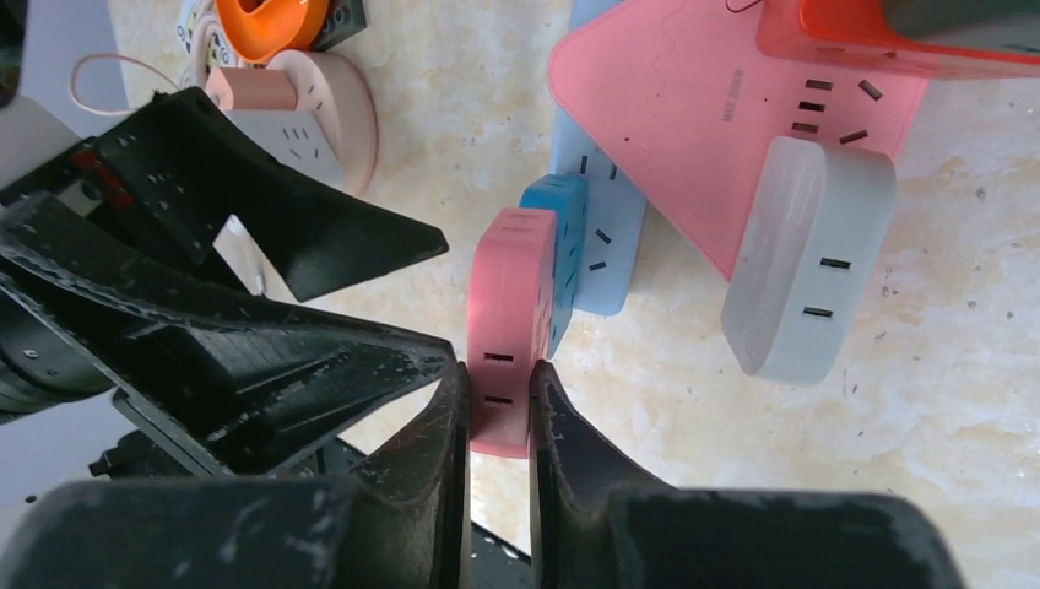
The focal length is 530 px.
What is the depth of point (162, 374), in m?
0.150
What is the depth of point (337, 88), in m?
0.325
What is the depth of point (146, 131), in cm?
18.7
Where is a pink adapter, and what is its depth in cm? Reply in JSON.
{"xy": [510, 279], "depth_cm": 12.3}
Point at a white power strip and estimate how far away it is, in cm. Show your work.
Position in the image: (824, 196)
Edges: (772, 380), (840, 148)
Size in pixels = √((840 - 772)² + (380 - 148)²) = 242 px
Real size ≈ 6.1 cm
Depth = focal length · real size / size in pixels = 530 · 6.1 / 242 = 13.4 cm
